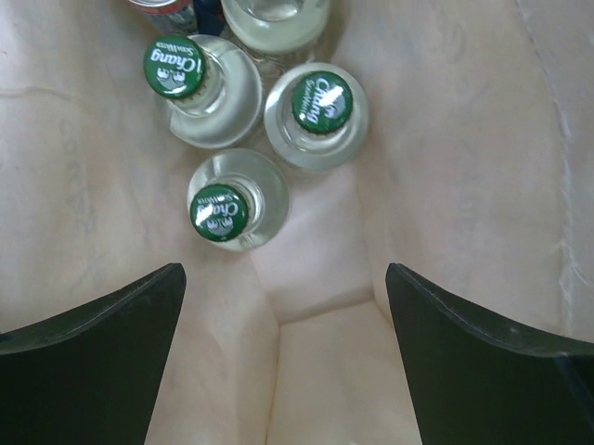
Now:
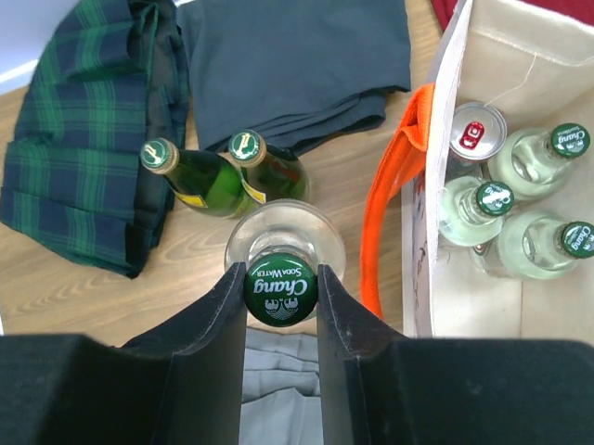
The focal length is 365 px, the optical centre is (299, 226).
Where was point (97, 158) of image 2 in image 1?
out of view
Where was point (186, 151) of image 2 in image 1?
out of view
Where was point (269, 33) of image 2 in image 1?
out of view
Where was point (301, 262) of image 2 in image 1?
moved
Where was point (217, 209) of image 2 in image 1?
out of view
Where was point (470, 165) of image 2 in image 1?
[179, 19]
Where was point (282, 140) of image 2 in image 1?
out of view
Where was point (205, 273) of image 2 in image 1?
out of view
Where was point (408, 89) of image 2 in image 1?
out of view
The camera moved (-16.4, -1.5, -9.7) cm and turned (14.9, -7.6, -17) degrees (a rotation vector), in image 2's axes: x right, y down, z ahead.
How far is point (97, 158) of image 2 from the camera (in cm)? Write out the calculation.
Same point in image 1: out of view, so can't triangulate
Depth by eye: about 44.7 cm
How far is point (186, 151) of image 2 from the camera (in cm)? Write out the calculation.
Same point in image 1: out of view, so can't triangulate
Depth by eye: about 33.1 cm
